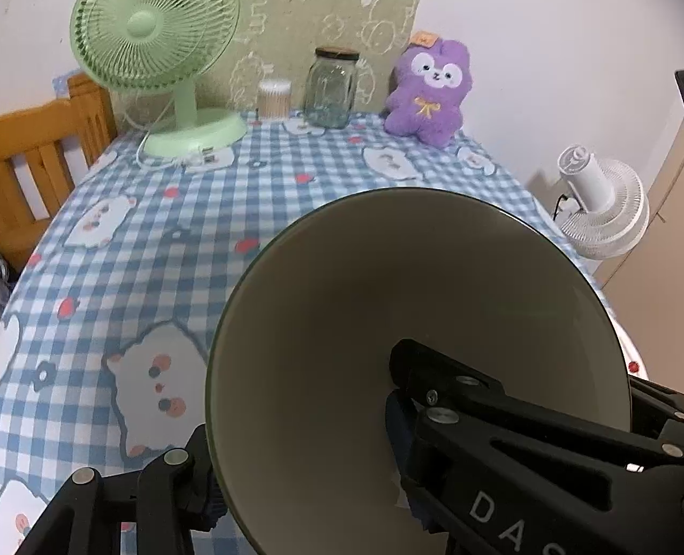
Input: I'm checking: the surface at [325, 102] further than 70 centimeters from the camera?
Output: No.
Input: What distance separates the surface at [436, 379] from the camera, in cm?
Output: 9.0 centimeters.
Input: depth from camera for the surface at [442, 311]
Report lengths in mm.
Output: 119 millimeters.
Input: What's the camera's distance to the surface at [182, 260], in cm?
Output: 27.4 centimeters.
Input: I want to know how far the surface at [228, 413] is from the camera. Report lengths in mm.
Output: 64 millimeters.
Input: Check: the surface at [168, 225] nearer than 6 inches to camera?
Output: No.
